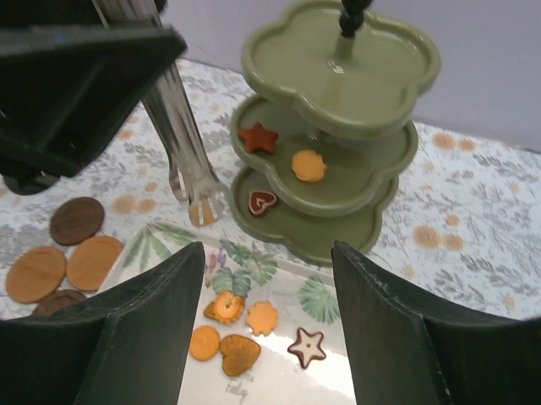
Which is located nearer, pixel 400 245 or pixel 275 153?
pixel 275 153

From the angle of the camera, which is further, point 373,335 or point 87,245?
point 87,245

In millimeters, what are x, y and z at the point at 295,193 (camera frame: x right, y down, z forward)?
(28, -14, 383)

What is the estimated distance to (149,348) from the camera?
0.277ft

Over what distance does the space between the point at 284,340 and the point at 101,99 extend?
37.8 cm

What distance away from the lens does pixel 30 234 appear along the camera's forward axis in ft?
1.778

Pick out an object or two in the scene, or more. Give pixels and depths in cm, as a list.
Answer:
- olive-green stand (338, 76): 33.2 cm

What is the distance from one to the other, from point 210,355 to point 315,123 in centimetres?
32.0

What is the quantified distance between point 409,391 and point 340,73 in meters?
0.319

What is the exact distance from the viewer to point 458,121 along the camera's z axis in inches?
23.71

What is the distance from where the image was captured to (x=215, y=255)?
505 millimetres

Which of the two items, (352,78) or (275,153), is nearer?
(352,78)

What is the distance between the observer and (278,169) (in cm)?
40.6

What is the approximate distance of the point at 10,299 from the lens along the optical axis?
0.488 metres

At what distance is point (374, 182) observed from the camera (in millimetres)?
394

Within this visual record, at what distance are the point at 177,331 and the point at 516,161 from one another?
2.179 feet

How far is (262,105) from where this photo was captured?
46.4 centimetres

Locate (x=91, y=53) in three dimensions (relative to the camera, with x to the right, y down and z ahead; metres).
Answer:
(-0.073, -0.063, 0.135)
